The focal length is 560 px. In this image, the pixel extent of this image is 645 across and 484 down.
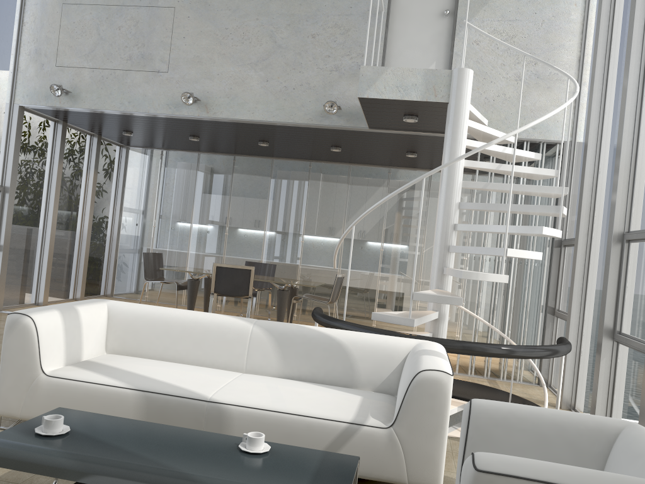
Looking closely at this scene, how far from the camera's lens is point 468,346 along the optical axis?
3.98 meters

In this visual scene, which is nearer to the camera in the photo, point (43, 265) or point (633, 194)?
point (633, 194)

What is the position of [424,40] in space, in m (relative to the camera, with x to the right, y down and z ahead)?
(1.18, -2.34, 6.47)

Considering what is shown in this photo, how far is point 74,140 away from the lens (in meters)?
8.61

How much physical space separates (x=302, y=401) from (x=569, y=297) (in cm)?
370

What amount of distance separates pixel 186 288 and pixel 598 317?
5587mm

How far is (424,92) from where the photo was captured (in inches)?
203

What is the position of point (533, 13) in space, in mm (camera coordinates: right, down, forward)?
(2343, -2540, 6213)

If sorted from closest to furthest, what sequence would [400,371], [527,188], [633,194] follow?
1. [400,371]
2. [633,194]
3. [527,188]

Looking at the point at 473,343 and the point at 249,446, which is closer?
the point at 249,446

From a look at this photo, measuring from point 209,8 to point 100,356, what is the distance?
4.76 metres

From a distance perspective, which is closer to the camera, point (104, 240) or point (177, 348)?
point (177, 348)

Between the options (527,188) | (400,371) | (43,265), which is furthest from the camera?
(43,265)

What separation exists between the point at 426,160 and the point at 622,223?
13.5ft

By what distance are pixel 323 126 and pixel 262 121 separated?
0.74 m

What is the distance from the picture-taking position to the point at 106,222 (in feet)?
32.0

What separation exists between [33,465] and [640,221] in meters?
4.07

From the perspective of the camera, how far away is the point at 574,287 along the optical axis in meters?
5.20

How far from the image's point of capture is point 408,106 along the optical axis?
17.6 feet

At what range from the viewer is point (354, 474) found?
220cm

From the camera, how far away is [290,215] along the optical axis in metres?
9.42

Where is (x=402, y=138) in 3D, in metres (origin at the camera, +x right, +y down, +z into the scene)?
(0.98, -1.27, 6.84)

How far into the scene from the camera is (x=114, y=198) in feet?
32.6
